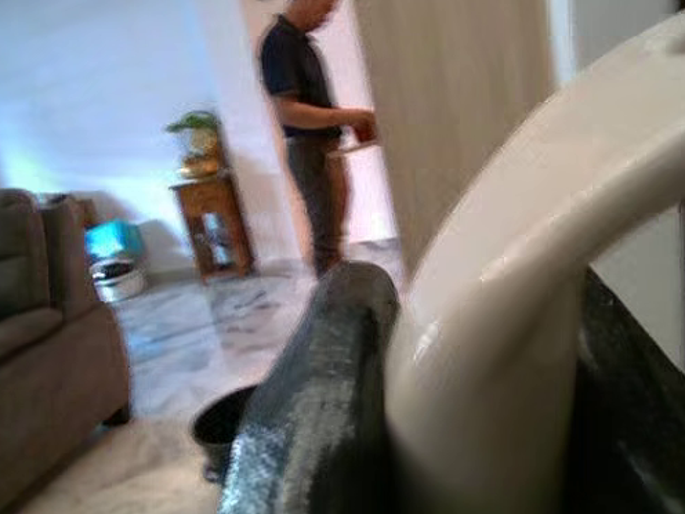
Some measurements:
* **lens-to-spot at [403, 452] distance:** 2.5 inches
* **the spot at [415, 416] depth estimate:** 2.5 inches
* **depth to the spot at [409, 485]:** 2.5 inches
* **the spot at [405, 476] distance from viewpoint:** 2.5 inches
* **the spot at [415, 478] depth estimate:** 2.5 inches
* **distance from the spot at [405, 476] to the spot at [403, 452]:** 0.1 inches
